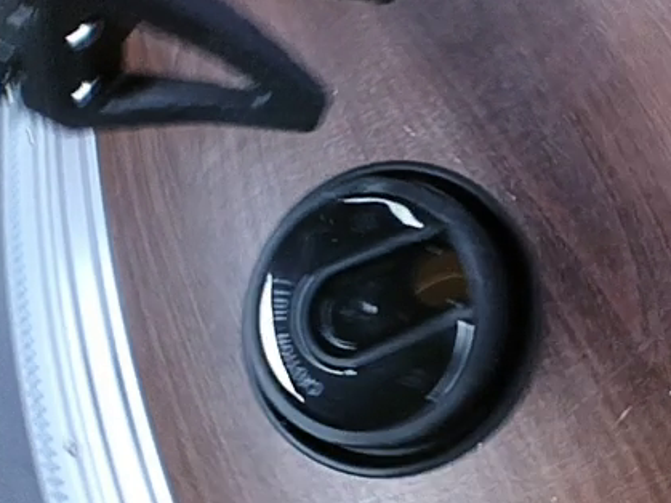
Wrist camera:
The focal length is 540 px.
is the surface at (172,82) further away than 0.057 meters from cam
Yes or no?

Yes

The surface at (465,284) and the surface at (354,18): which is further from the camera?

The surface at (354,18)

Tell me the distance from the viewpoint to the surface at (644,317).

0.210 meters

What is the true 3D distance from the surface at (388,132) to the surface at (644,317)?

0.160 meters

